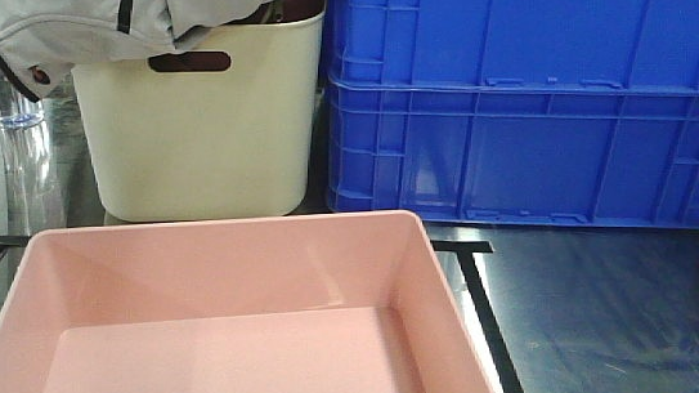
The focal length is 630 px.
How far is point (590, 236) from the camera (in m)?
0.68
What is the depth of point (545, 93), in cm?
61.7
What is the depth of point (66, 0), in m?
0.48
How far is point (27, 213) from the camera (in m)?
0.72
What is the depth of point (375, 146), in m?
0.65
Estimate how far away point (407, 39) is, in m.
0.60
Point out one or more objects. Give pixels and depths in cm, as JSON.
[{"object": "pink plastic bin", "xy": [358, 307], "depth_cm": 57.4}, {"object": "clear water bottle", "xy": [18, 110], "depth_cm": 87.0}, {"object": "cream plastic basket", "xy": [220, 125], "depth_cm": 62.6}]
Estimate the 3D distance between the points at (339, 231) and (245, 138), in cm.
14.7
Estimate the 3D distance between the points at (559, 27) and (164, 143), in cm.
39.5
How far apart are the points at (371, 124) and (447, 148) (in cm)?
8.3
